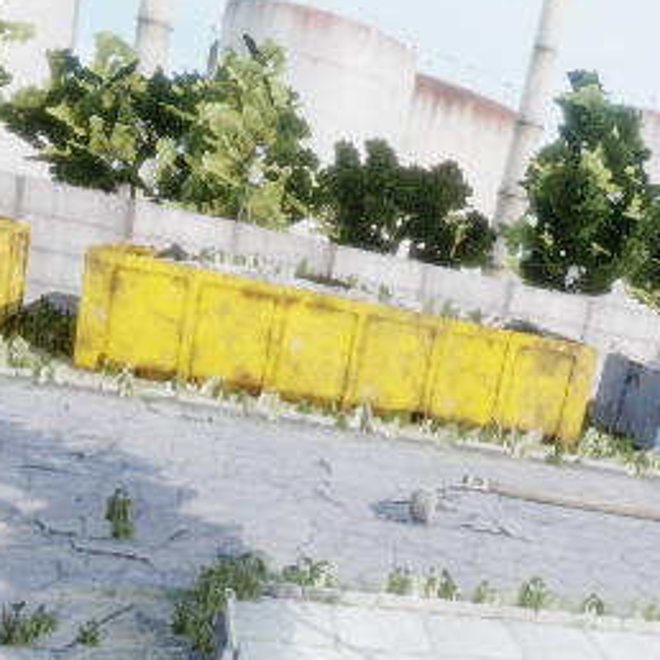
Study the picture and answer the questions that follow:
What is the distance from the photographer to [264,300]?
18921mm

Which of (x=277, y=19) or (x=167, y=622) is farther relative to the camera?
(x=277, y=19)

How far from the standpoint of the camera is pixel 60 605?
797 centimetres

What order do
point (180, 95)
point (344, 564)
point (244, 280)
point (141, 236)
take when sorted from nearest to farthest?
point (344, 564)
point (244, 280)
point (141, 236)
point (180, 95)

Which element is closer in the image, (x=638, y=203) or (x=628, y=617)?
(x=628, y=617)

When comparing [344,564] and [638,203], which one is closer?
[344,564]

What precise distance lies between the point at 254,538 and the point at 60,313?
49.5 feet

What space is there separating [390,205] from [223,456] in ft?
60.9

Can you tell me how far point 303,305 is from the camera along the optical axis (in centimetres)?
1899

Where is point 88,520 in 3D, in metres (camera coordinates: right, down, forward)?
(-2.78, 2.32, 10.18)

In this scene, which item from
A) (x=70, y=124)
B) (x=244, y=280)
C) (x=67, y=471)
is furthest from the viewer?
(x=70, y=124)

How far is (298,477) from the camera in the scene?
13.4 meters

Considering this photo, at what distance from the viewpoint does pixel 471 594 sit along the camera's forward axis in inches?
376

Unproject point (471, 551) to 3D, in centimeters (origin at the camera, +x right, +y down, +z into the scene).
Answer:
(201, 313, 1111)

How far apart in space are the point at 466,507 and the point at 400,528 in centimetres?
193

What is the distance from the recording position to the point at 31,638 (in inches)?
280

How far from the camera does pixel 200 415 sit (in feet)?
54.4

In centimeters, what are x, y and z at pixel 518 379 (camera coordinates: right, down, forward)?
(462, 124, 1946)

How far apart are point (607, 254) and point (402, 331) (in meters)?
12.9

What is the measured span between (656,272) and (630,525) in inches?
796

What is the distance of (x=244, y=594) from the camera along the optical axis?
28.1 ft

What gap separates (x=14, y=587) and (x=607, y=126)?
25.3m

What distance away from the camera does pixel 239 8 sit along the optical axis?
56.7 metres
